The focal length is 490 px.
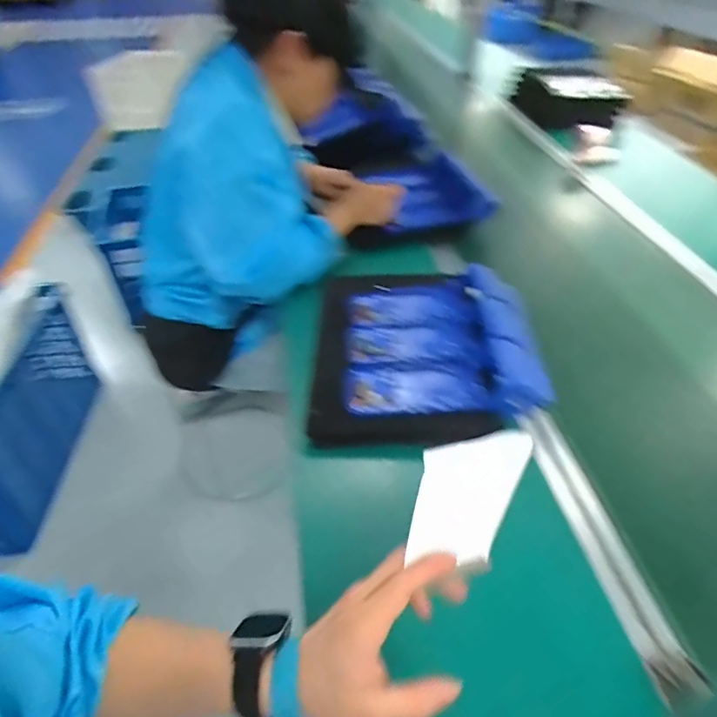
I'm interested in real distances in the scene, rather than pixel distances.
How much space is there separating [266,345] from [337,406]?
0.545m

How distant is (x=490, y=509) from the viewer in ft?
1.155

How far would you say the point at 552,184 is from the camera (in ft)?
6.751

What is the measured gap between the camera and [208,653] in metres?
0.372

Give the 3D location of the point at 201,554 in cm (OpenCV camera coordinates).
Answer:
(-33.3, 41.6, 104.6)

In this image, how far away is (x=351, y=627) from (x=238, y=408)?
1475mm

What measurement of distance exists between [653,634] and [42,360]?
176.8 centimetres

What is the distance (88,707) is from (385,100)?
1.257 m

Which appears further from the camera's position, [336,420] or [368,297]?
[368,297]

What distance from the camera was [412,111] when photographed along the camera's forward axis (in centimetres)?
139.4

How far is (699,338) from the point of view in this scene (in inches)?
69.24

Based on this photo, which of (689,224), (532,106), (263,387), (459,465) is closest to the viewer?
(459,465)

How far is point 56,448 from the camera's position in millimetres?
1701

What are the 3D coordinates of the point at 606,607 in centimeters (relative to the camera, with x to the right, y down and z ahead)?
(24.3, 24.5, 48.5)

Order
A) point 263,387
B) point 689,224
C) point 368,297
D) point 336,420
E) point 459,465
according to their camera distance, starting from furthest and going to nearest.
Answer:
point 689,224 > point 263,387 > point 368,297 > point 336,420 > point 459,465

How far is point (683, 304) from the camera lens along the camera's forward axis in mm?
1780

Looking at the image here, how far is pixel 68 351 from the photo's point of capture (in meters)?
1.737

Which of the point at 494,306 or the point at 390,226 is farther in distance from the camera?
the point at 390,226

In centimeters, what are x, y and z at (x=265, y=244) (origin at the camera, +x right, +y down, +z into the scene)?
(-16.3, -20.1, 86.8)

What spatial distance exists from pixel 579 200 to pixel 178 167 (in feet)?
5.172

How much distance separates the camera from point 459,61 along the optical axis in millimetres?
2459

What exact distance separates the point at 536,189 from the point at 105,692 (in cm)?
220.5
